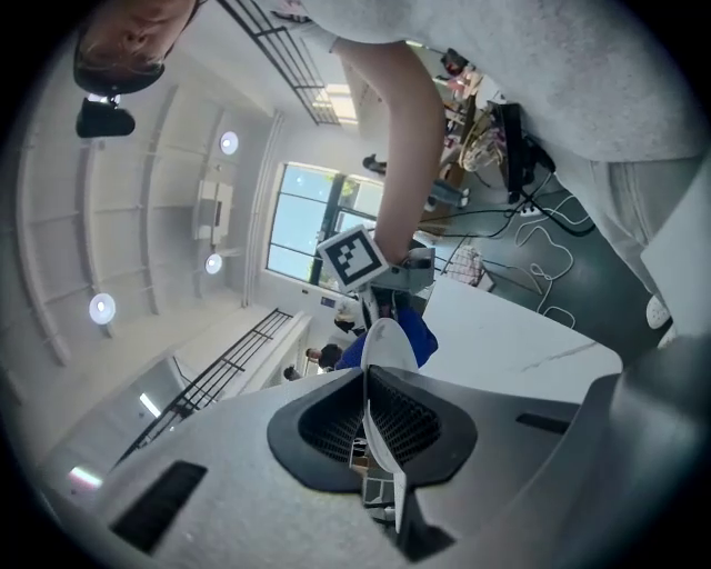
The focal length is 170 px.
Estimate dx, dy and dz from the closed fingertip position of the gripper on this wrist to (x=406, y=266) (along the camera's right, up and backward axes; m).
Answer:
(0.058, 0.080, -0.130)

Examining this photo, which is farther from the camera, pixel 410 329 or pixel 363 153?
pixel 363 153

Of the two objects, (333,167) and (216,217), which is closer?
(216,217)

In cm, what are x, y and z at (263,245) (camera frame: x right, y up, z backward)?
(-321.5, 129.2, -505.3)

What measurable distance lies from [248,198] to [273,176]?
40.10 inches

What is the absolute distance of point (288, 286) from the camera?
533.0 cm

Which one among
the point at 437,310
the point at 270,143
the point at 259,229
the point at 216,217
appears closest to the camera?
the point at 437,310

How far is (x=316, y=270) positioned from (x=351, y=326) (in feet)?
6.966

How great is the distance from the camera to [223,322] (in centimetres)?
411.1

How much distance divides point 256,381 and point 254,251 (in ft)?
12.589

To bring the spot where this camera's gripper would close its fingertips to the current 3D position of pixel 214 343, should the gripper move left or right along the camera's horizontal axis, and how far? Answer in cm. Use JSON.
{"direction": "left", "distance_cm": 374.8}

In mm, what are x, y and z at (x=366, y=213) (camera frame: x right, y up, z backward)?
(144, 2043, -4689)

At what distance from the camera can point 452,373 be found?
1.483ft

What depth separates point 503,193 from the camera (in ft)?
4.482

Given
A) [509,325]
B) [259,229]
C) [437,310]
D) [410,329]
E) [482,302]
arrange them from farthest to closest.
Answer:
[259,229] > [437,310] > [482,302] > [509,325] > [410,329]

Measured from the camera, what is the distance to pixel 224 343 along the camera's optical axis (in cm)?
352.9

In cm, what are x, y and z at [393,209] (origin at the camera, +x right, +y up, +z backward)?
(4.9, 11.2, -23.9)

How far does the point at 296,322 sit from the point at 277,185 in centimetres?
431.7

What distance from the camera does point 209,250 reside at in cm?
392.8

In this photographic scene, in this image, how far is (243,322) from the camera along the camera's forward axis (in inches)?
176.20

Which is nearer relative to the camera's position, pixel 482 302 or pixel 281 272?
pixel 482 302

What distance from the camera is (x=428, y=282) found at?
0.794ft

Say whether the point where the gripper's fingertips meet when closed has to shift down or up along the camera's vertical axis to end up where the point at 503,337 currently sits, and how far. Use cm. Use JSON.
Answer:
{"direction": "down", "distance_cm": 7.2}

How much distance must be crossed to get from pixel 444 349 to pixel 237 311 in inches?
241.32

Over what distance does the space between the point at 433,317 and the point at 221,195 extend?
541.2 cm

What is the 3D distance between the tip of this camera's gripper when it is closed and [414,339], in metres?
0.146

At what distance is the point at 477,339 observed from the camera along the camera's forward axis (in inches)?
16.08
